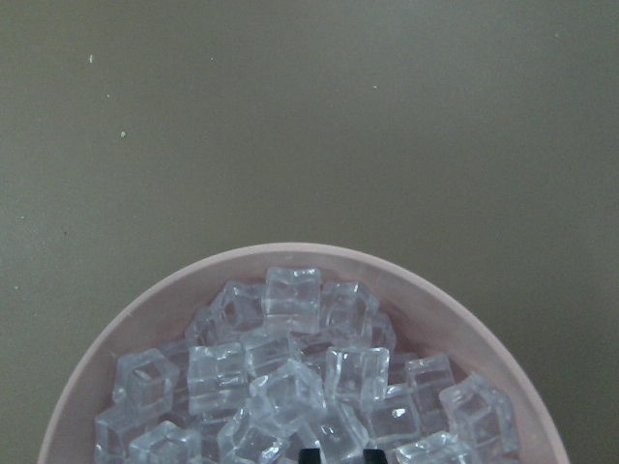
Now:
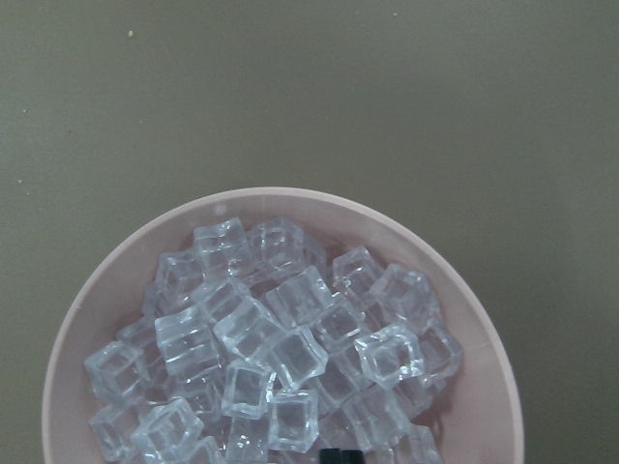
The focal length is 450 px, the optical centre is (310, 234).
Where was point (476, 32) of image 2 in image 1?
[457, 94]
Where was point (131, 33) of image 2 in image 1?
[123, 133]
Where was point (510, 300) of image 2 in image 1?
[539, 366]
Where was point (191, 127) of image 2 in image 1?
[183, 216]
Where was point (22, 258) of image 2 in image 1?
[17, 367]
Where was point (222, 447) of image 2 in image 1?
out of view
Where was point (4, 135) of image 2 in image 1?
[2, 243]
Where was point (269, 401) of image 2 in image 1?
out of view
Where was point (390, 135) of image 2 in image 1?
[384, 203]
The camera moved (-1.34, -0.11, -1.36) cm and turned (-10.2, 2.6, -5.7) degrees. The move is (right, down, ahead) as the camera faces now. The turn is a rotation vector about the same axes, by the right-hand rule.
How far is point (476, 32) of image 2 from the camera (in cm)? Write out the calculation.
Same point in image 1: (457, 94)
Lens distortion: small
Without the rotation = (457, 94) rotated by (10.2, -2.6, 5.7) degrees = (462, 19)
Disparity in x = 462 - 476 = -14 px
Pixels from centre = 462 - 310 = 152 px
Depth = (focal length × move right - pixels from centre × move ahead) / disparity = (450 × (-1.34) - 152 × (-1.36)) / (-14) = (-603 - (-206.72)) / (-14) = -396.28 / (-14) = 28.3 cm
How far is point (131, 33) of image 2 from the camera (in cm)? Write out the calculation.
Same point in image 1: (123, 133)
Lens distortion: small
Without the rotation = (123, 133) rotated by (10.2, -2.6, 5.7) degrees = (102, 20)
Disparity in x = 102 - 131 = -29 px
Pixels from centre = 102 - 310 = -208 px
Depth = (focal length × move right - pixels from centre × move ahead) / disparity = (450 × (-1.34) - (-208) × (-1.36)) / (-29) = (-603 - 282.88) / (-29) = -885.88 / (-29) = 30.5 cm
